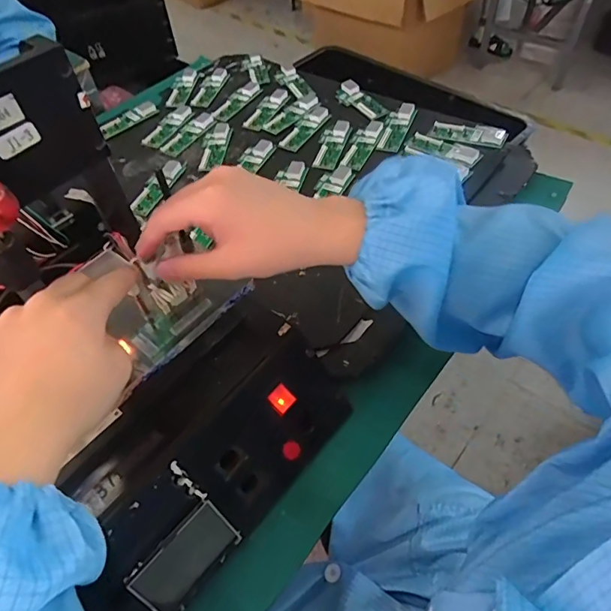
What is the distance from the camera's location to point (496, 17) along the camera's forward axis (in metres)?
2.232

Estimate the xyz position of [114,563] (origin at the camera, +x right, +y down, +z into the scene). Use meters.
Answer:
(-0.125, 0.169, 0.306)

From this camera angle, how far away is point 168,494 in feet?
1.089

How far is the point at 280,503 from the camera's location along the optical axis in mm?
391

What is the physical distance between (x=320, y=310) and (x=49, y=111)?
28.5 cm

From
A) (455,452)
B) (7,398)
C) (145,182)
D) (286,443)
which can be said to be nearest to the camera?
(7,398)

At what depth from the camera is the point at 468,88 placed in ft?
7.895

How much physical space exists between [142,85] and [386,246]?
1991 millimetres

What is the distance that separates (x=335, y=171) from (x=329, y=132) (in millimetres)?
91

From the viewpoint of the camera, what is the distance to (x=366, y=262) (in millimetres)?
309

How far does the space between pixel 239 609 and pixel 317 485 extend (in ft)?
0.354

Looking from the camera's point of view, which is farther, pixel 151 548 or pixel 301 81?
pixel 301 81

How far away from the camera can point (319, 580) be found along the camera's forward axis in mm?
532

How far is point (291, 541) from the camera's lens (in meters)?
0.376

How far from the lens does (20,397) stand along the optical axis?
219mm

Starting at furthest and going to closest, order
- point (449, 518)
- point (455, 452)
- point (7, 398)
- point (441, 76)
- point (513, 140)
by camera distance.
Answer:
point (441, 76) > point (455, 452) > point (513, 140) > point (449, 518) > point (7, 398)

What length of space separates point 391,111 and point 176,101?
1.131 feet

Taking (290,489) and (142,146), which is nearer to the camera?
(290,489)

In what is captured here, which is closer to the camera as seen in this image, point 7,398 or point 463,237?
point 7,398

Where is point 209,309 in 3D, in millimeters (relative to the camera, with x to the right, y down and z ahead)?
(-81, 3, 391)

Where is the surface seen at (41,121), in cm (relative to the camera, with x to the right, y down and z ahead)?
(-16.2, -11.3, 28.7)

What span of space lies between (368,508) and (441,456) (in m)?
0.710

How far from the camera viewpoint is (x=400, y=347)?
0.455 m
